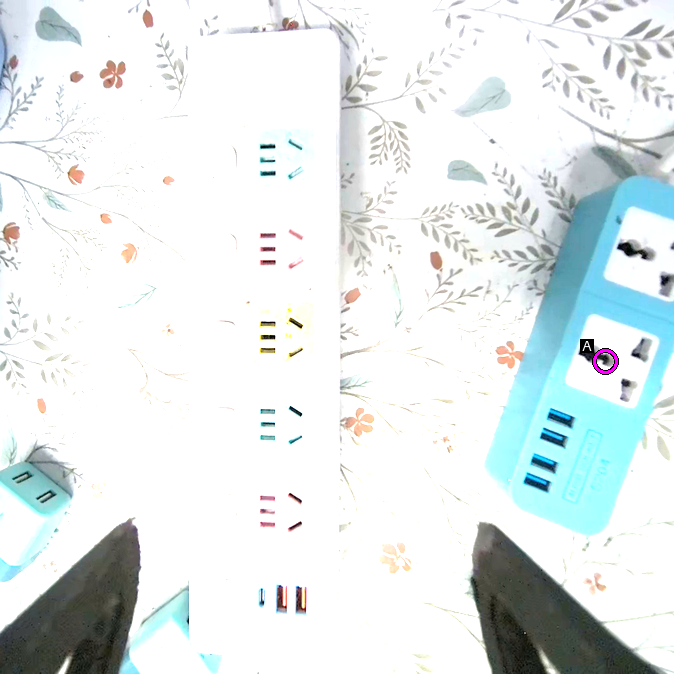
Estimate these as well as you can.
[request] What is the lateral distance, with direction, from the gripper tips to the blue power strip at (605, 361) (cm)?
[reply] Right by 14.7 centimeters
